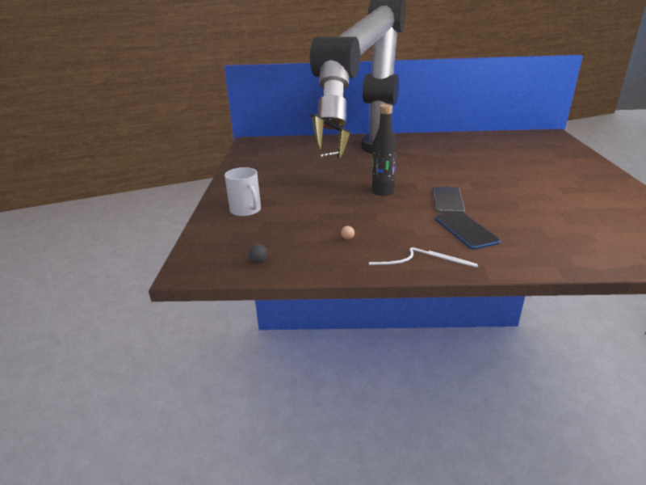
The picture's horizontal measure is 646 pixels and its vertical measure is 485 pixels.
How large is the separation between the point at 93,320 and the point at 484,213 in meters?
1.990

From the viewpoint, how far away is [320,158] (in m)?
1.491

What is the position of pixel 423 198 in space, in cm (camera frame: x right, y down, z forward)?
(26.4, -11.6, 121.0)

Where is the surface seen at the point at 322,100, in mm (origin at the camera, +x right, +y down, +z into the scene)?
(-1, -326, 1057)

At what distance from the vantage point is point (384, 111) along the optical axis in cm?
113.3

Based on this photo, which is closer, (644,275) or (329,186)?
(644,275)

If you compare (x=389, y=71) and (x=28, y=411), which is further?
(x=28, y=411)

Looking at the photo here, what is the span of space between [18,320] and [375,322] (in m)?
1.790

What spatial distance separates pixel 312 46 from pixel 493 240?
0.606 meters

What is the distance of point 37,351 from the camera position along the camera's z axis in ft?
6.946

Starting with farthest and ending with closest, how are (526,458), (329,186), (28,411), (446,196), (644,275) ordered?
(28,411), (526,458), (329,186), (446,196), (644,275)

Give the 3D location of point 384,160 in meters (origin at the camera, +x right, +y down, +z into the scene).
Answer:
(0.158, -0.210, 1.179)

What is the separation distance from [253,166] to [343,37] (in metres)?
0.523

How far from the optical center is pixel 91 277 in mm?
2629

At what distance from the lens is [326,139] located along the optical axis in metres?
1.662

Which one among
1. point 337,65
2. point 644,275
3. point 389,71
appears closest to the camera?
point 644,275

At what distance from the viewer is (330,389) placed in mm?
1872

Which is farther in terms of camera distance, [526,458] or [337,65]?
[526,458]

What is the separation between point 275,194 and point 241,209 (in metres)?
0.145

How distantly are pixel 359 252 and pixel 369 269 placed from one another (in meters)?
0.068

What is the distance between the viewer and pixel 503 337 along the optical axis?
2.102 metres

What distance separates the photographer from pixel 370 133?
1.522m

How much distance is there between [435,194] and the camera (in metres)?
1.209
